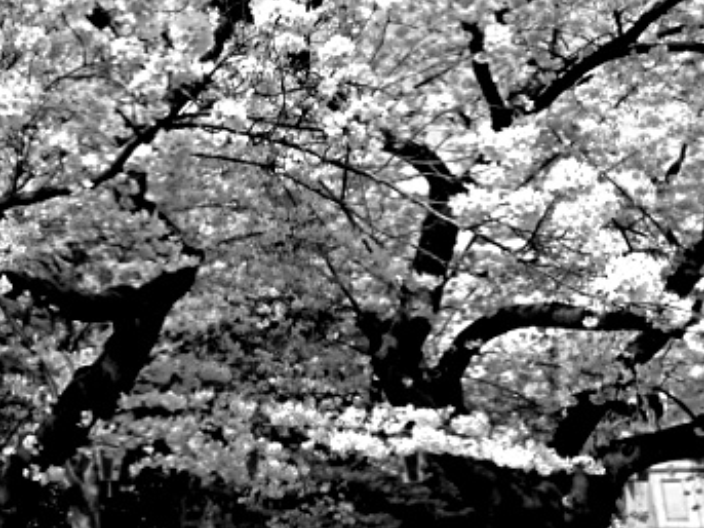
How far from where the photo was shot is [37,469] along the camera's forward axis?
7.87 metres

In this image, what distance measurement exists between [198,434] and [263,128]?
150 inches

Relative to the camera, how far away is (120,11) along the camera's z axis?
17.3ft

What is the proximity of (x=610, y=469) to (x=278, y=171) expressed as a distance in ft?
16.3

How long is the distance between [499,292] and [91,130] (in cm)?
463

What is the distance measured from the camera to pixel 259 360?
11.3 m

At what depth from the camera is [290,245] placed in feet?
29.1

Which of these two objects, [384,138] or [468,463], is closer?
[384,138]

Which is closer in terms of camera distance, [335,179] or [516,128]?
[516,128]

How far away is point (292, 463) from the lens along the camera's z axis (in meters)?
11.4

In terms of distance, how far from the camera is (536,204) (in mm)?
6327

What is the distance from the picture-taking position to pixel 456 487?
9547mm

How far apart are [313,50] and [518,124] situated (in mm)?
2093

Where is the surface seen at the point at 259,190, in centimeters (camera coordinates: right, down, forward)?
(-72, -57, 826)

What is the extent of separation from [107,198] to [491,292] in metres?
3.47

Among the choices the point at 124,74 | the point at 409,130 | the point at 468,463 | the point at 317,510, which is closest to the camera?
the point at 124,74

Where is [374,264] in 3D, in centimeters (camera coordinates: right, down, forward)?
(17, 0, 835)

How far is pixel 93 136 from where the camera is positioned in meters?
5.78

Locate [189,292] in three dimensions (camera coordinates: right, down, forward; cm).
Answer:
(-149, 26, 976)

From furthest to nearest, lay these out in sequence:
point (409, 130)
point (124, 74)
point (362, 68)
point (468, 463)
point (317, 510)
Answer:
point (317, 510)
point (468, 463)
point (409, 130)
point (362, 68)
point (124, 74)

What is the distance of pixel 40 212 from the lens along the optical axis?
7444 mm

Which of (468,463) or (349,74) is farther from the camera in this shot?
(468,463)

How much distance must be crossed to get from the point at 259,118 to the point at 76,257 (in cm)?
404
